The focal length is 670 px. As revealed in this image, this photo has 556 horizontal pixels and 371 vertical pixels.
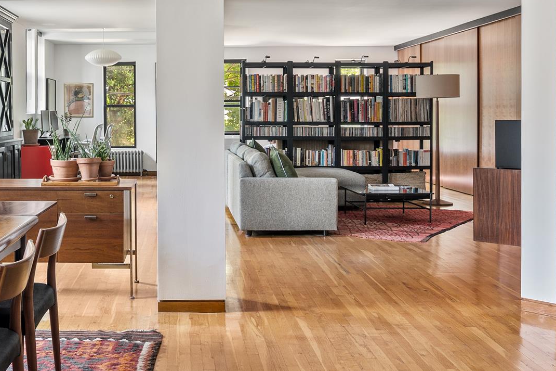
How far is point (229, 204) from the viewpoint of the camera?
7.77m

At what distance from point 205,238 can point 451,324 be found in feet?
4.79

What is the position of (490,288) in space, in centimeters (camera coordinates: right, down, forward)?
(140, 67, 482)

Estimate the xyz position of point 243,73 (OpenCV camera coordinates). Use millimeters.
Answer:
(-449, -1424, 8447)

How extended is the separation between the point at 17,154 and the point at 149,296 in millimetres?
4080

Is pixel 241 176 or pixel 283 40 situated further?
pixel 283 40

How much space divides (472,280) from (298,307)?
1.47 meters

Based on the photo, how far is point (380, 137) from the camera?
9.16 metres

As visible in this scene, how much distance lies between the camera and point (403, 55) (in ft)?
41.0

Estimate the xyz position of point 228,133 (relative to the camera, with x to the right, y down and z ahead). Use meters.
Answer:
(-0.94, -0.96, 12.31)

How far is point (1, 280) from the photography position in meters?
1.88

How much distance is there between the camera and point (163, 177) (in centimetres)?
390

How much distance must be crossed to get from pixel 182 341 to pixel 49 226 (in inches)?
46.4

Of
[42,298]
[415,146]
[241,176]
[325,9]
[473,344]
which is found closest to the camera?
[42,298]

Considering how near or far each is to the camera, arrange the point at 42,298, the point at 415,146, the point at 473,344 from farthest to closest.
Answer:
1. the point at 415,146
2. the point at 473,344
3. the point at 42,298

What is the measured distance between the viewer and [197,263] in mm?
4032

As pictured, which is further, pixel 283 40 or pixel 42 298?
pixel 283 40

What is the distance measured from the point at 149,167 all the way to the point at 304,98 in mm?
4635

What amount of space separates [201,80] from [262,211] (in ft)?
8.87

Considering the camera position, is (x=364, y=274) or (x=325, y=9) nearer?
(x=364, y=274)

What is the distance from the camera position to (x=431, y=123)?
929cm

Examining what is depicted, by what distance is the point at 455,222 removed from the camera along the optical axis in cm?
748

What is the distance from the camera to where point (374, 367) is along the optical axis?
130 inches
